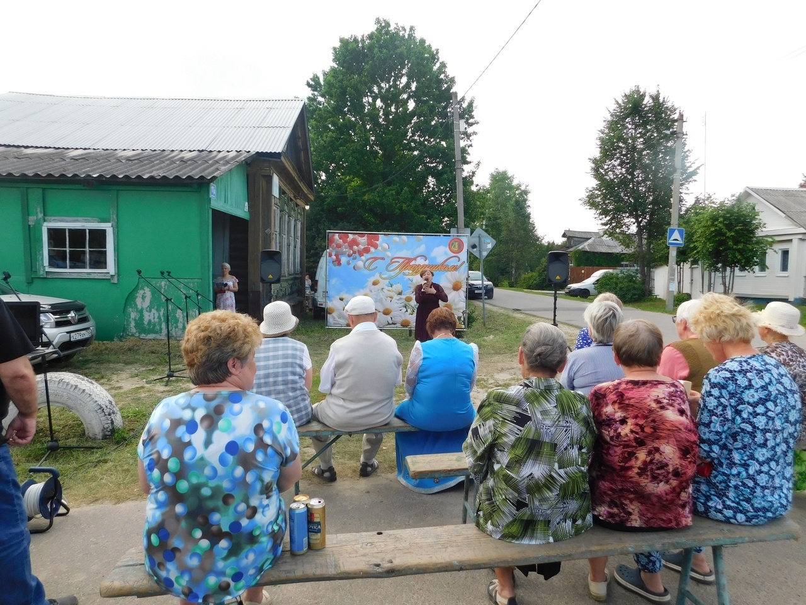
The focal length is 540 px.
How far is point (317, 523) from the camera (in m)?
2.307
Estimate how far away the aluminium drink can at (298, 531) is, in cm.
226.6
